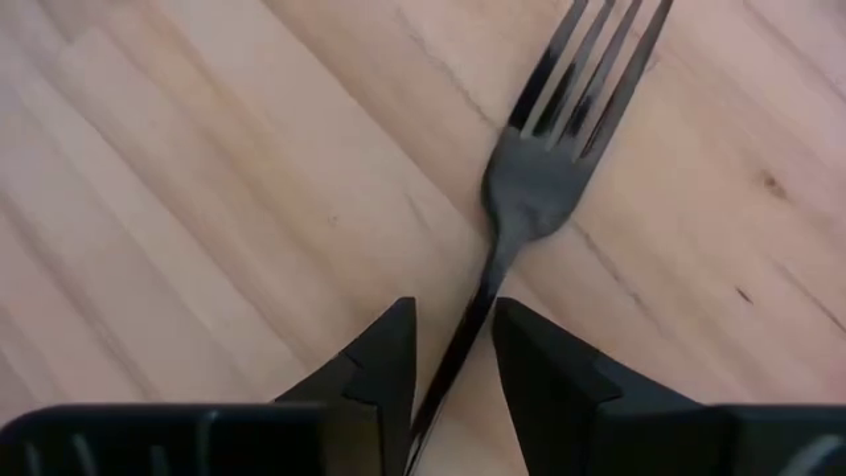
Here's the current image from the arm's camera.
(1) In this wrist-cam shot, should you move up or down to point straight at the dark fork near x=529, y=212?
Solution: Up.
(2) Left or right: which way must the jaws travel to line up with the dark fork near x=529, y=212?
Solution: Right.
